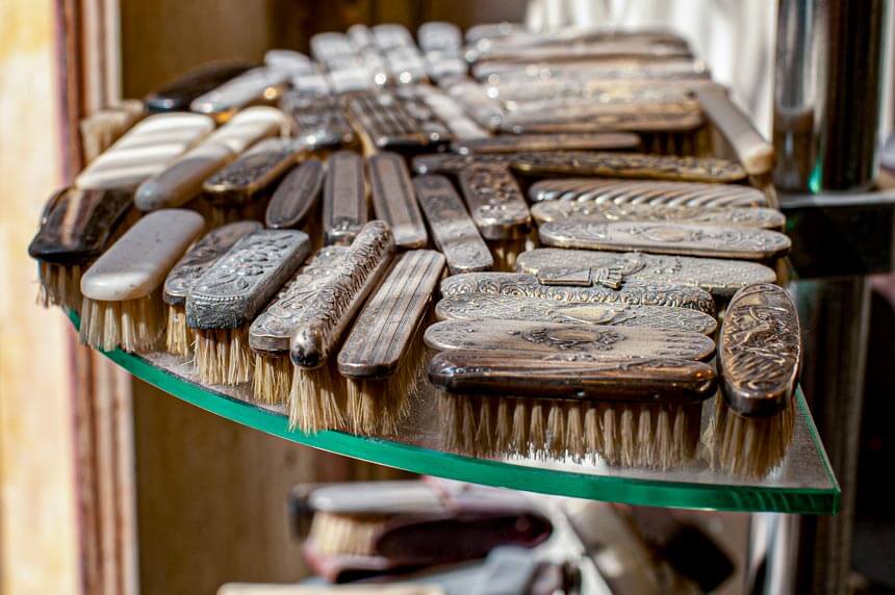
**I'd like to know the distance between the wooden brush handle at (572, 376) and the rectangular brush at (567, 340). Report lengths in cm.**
approx 4.6 cm

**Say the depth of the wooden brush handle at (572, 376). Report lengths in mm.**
Roughly 828 mm from the viewpoint.

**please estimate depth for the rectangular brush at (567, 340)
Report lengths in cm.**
It's roughly 87.1 cm from the lens.

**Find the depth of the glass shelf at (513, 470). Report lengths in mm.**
Approximately 839 mm.

